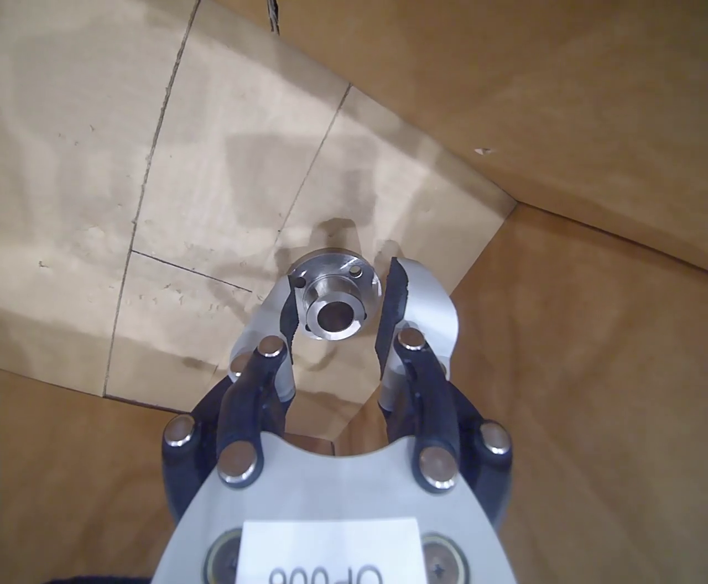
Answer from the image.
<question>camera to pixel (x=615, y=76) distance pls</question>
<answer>Around 1.6 in.</answer>
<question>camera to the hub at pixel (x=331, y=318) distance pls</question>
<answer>Around 5.2 in.</answer>
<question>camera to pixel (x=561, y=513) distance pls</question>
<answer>Around 3.2 in.</answer>
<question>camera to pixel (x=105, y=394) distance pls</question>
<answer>Around 6.4 in.</answer>
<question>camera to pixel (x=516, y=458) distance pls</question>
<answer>Around 4.0 in.</answer>
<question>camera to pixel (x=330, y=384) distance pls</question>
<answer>Around 7.4 in.</answer>
